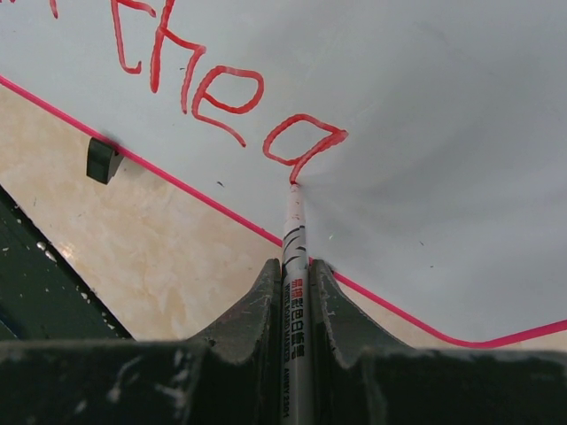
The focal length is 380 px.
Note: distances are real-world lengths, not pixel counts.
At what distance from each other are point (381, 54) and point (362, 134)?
3.5 cm

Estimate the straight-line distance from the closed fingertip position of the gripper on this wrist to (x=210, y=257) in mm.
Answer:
139

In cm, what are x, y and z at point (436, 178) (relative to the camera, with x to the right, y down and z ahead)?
(6.1, -1.4, 14.8)

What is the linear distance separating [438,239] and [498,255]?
2.6 cm

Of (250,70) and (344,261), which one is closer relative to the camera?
(250,70)

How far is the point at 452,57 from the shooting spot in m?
0.111

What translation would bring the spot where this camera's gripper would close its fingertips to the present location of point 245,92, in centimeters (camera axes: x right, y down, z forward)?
(-2.2, -7.1, 1.0)

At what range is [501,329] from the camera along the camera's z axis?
0.207 m

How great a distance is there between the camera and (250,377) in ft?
0.147

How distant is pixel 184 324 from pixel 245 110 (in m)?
0.185

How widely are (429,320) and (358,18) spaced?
0.187 metres

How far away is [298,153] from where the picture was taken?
0.173m

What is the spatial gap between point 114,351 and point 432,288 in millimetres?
199

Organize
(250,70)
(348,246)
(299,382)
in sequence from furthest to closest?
(348,246) > (250,70) > (299,382)

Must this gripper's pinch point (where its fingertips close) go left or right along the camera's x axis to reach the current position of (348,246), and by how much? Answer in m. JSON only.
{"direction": "right", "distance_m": 0.030}

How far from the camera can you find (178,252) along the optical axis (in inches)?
10.89

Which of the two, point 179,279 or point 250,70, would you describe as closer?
point 250,70

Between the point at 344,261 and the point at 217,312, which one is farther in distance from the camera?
the point at 217,312

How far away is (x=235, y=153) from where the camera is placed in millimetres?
193

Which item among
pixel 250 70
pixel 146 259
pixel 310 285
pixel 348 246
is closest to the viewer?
pixel 310 285

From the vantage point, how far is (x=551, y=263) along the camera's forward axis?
154 millimetres

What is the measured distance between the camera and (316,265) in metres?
0.131

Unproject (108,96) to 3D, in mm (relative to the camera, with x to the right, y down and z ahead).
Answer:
(-89, -59, 202)

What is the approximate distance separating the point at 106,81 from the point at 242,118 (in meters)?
0.075

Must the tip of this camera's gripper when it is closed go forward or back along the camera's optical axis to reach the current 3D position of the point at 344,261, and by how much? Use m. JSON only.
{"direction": "forward", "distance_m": 0.075}

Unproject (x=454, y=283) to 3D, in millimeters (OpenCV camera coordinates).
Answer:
(90, 38, 195)

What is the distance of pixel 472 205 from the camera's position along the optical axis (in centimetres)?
15.0
